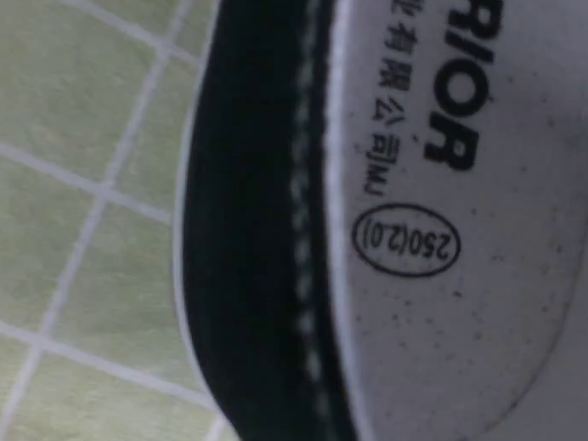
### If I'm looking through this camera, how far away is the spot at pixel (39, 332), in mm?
193 millimeters

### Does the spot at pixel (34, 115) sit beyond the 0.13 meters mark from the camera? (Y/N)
Y

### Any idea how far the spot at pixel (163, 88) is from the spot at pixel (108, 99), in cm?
1.4 centimeters

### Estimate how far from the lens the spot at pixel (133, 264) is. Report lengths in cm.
19.7 centimeters

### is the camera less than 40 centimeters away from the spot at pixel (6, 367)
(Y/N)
Y

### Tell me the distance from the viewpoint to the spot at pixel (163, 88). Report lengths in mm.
199 millimeters

